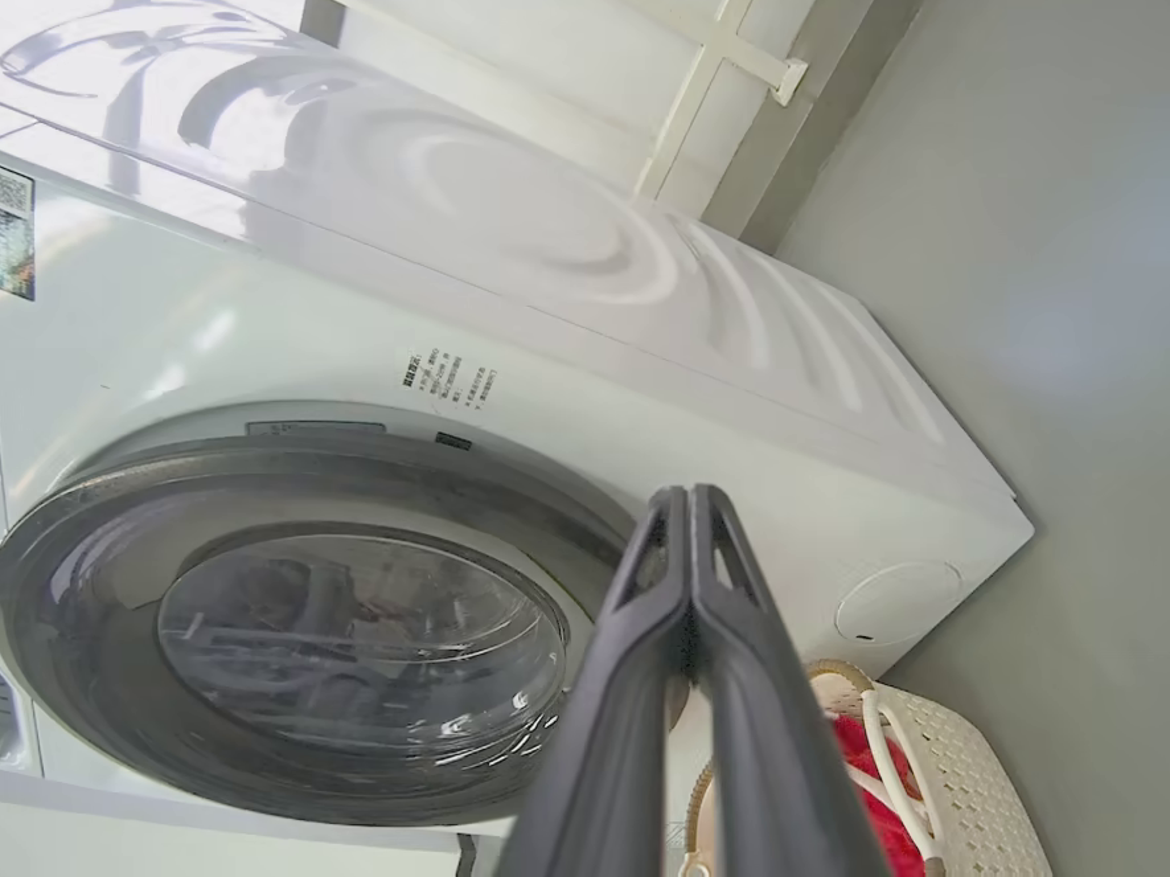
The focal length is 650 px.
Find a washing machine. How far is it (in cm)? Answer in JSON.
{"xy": [283, 369], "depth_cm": 36.4}
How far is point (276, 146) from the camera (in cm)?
43.4
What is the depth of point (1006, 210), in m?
0.729
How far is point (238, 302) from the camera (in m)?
0.341
